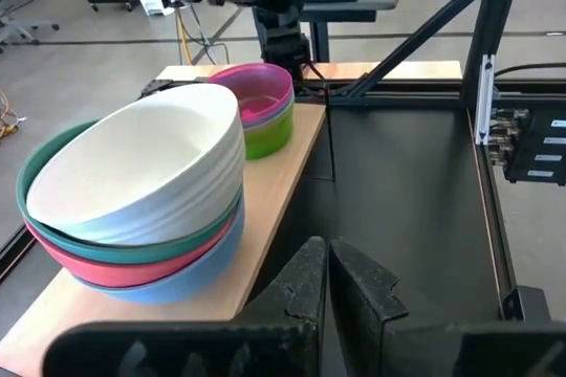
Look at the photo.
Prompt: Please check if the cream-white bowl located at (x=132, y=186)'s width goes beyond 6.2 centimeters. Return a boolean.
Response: True

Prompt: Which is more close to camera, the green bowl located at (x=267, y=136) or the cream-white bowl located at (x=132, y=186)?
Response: The cream-white bowl.

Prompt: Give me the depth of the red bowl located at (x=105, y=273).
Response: 20.5 centimeters.

